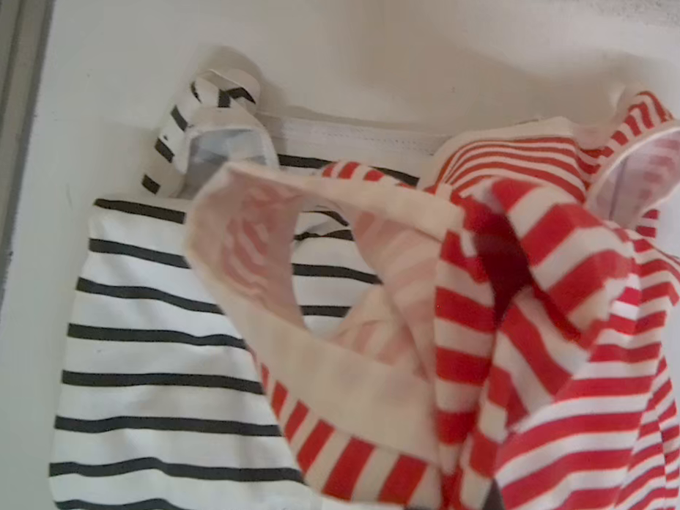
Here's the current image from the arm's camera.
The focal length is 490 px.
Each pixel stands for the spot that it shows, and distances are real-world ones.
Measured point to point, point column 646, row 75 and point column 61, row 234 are thirteen inches apart.
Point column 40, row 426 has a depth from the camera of twelve inches.
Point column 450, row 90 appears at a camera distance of ten inches.
